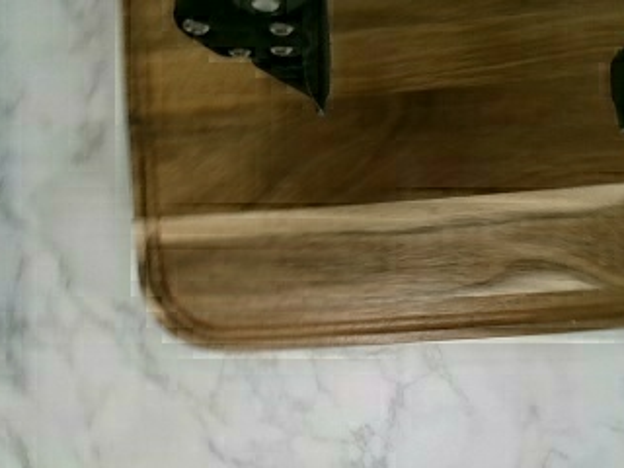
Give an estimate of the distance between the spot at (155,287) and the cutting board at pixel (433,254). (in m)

Looks like 0.177 metres.

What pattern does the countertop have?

Grey marble veining

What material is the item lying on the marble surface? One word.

Wood

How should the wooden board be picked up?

Grip it by an edge

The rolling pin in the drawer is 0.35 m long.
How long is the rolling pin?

The rolling pin is 0.35 m long.

